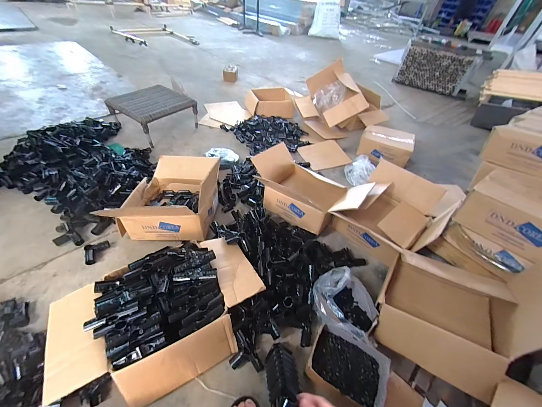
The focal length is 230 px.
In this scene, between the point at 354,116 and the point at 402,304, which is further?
the point at 354,116

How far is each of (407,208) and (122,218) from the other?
124.1cm

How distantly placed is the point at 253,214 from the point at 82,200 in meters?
0.776

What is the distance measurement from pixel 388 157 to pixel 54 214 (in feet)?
6.150

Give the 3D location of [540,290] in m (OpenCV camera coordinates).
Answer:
(0.721, 0.232, 0.613)

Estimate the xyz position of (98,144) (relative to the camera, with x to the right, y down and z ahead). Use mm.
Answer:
(-1027, -353, 1367)

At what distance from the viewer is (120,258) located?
3.018ft

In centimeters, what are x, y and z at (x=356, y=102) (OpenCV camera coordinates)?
(66.0, -78.1, 177.2)

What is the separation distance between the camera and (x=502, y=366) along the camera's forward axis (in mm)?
583

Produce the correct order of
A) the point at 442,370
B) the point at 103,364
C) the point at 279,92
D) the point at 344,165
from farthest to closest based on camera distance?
the point at 279,92, the point at 344,165, the point at 442,370, the point at 103,364

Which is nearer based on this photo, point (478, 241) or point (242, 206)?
point (478, 241)

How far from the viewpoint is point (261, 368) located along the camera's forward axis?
68.4 centimetres

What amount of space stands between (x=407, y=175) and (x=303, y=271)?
0.698 m

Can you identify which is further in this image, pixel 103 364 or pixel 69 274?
pixel 69 274

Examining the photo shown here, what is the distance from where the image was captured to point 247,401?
0.619m

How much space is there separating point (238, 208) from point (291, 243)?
40.7 centimetres

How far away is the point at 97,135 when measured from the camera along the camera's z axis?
145.5 centimetres

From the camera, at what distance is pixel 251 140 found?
5.399 feet

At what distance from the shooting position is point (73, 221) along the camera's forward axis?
0.992 metres

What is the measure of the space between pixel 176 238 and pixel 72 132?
1.064 metres

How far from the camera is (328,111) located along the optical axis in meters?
1.903

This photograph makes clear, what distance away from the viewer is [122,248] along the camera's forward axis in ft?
3.116

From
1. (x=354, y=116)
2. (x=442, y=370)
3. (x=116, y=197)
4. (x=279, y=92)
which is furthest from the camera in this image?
(x=279, y=92)
